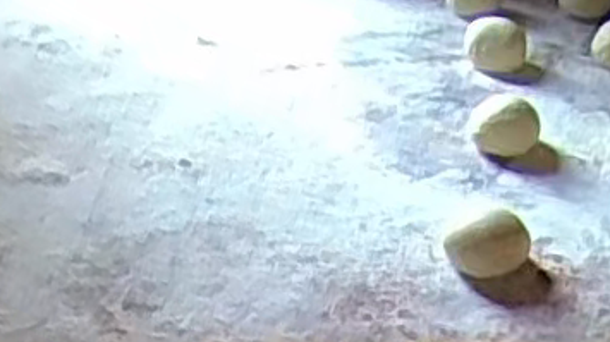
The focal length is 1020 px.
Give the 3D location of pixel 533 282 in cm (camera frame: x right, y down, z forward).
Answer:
(9.5, 4.7, 42.8)

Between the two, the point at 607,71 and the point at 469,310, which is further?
the point at 607,71

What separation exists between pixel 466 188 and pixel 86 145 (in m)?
0.192

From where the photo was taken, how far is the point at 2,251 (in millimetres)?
442

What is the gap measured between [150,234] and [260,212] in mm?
52

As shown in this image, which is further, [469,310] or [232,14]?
[232,14]

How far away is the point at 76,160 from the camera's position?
1.659ft

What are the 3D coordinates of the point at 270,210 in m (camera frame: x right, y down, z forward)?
(-0.016, 0.018, 0.470)

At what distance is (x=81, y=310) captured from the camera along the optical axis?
41.0 centimetres

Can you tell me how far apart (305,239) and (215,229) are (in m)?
0.041

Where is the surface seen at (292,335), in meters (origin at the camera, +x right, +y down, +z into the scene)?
(-0.005, 0.065, 0.397)

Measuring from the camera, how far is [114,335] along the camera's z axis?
396 mm

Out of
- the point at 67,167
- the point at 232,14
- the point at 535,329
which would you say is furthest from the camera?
the point at 232,14

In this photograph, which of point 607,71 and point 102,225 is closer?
point 102,225

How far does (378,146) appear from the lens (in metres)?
0.521

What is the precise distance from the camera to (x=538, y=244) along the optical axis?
45.0 cm

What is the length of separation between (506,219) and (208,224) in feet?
0.430

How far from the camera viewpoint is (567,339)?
0.400 meters

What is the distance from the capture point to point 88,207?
471 millimetres

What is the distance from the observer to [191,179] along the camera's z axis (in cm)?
49.2

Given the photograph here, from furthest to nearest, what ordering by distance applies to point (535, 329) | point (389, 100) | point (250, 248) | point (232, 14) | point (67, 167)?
point (232, 14) > point (389, 100) > point (67, 167) > point (250, 248) > point (535, 329)

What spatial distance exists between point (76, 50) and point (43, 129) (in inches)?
3.85
